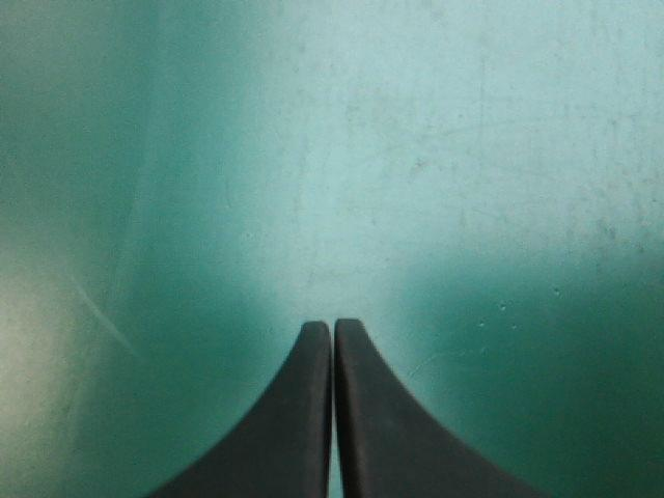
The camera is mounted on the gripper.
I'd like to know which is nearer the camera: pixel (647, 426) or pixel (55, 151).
pixel (55, 151)
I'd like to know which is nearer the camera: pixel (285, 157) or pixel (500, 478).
pixel (500, 478)
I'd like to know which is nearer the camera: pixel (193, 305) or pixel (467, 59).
pixel (193, 305)
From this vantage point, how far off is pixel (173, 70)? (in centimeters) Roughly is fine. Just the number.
23
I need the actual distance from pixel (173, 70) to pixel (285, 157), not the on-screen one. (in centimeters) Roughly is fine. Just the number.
6
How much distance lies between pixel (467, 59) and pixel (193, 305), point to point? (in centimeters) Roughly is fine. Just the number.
18
